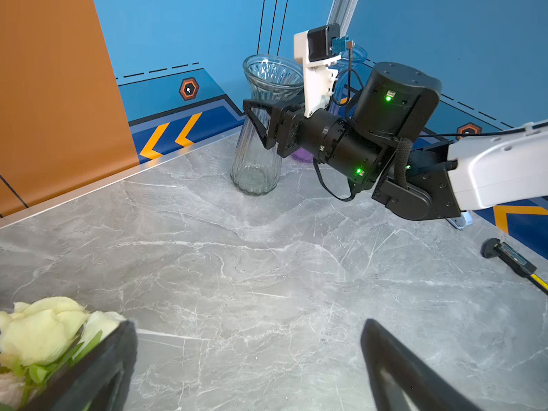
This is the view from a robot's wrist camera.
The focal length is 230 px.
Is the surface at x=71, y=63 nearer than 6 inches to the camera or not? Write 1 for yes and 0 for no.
0
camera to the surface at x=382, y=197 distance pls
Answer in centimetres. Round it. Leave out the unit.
29
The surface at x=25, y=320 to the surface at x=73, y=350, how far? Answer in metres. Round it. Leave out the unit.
0.05
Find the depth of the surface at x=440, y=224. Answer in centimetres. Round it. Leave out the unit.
53
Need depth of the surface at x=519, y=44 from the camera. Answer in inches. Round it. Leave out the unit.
19
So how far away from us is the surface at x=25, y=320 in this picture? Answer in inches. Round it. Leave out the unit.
8
